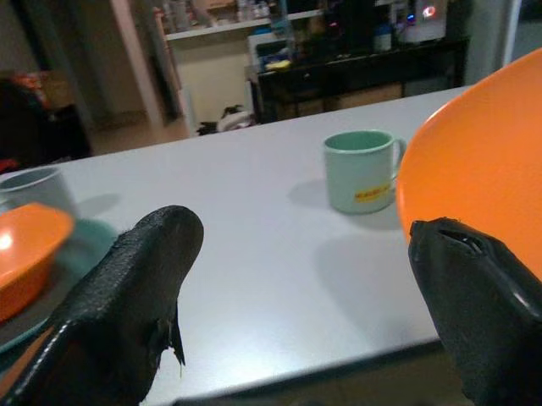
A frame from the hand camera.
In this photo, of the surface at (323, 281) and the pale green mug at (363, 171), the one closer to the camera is the surface at (323, 281).
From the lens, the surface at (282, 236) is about 15.8 inches away.
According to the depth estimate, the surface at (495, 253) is 2.7 inches from the camera.
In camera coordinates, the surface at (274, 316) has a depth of 11.7 inches.
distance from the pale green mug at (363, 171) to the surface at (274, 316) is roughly 7.5 inches
